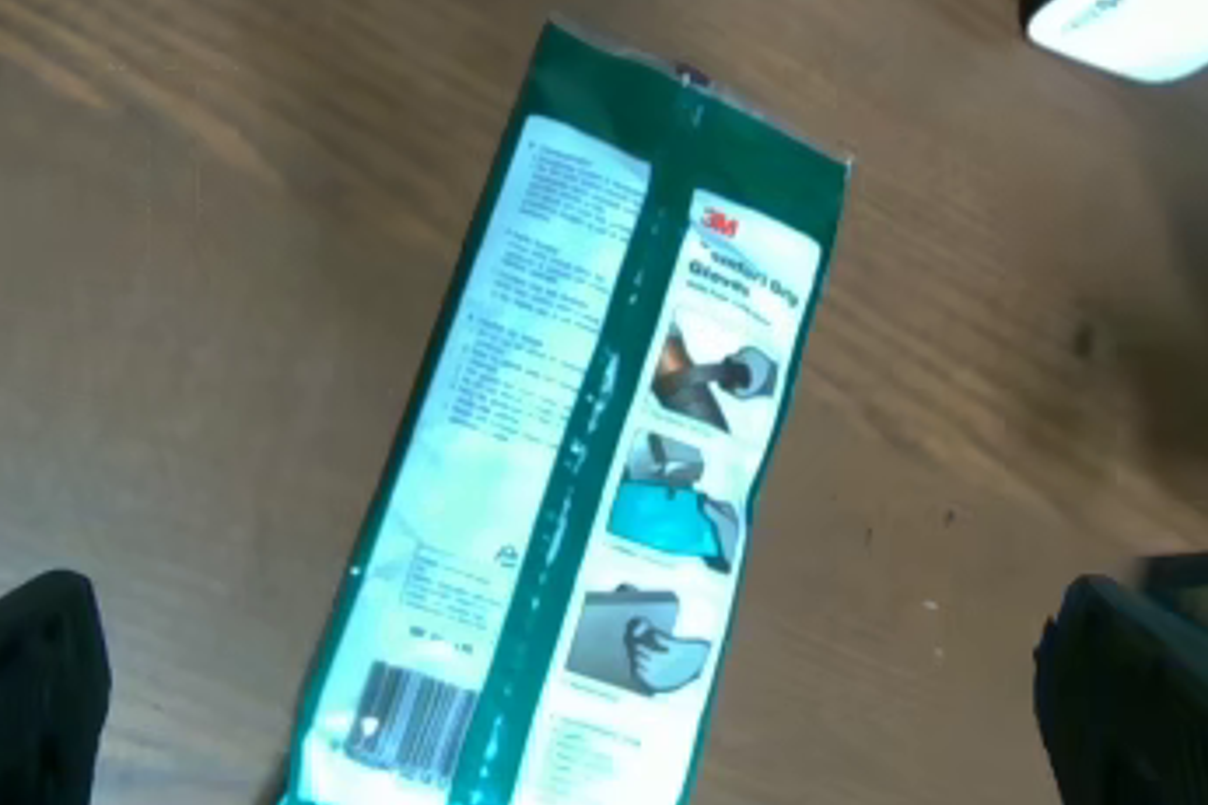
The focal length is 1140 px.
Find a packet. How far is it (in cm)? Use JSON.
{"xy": [512, 677], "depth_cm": 37.2}
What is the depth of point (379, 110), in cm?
41.2
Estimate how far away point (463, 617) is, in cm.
37.0
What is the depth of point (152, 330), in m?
0.372
